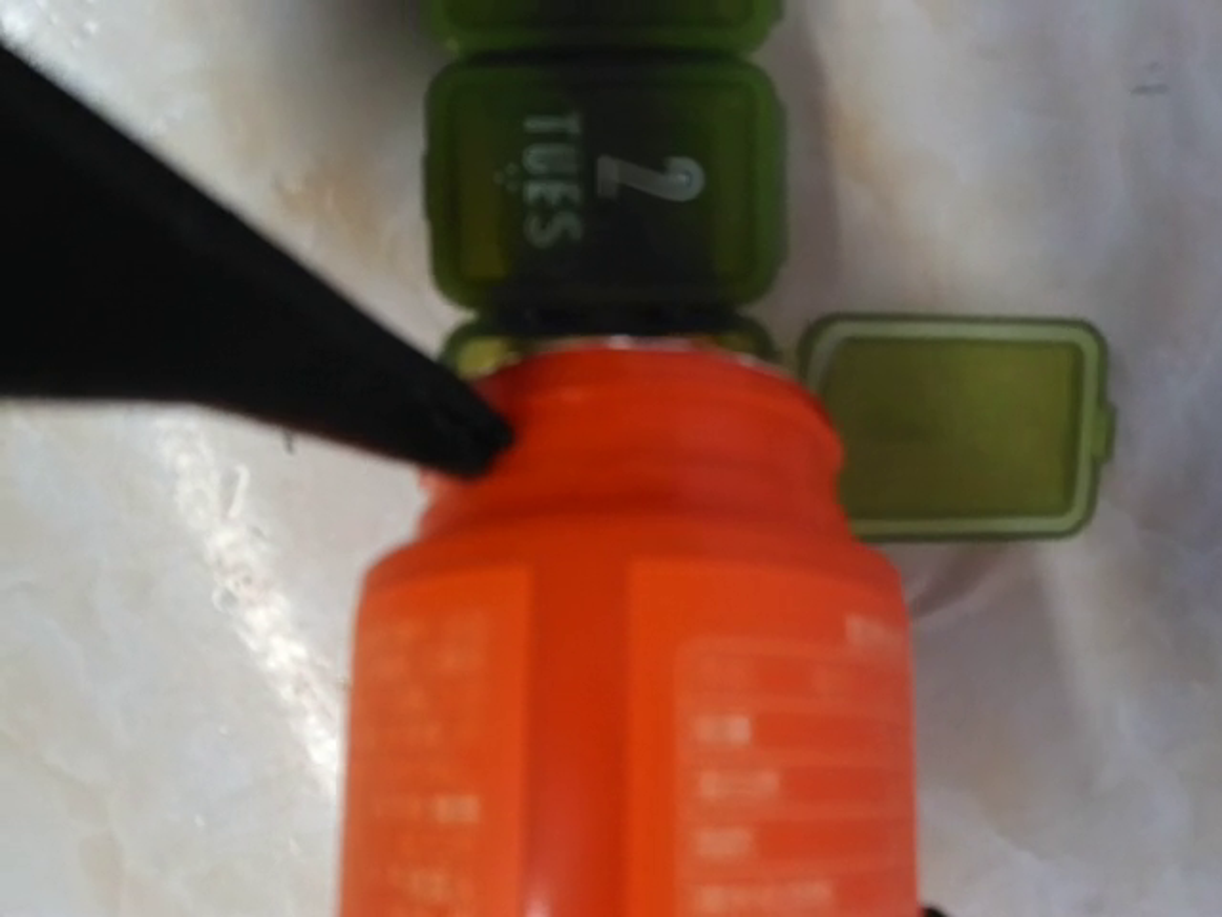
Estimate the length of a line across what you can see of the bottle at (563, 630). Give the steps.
Actual size: about 4.6 cm
Endpoints: (358, 630), (907, 630)
Size in pixels = 907 - 358 = 549 px
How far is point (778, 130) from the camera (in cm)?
10.9
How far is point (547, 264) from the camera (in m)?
0.110
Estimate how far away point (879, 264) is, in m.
0.134
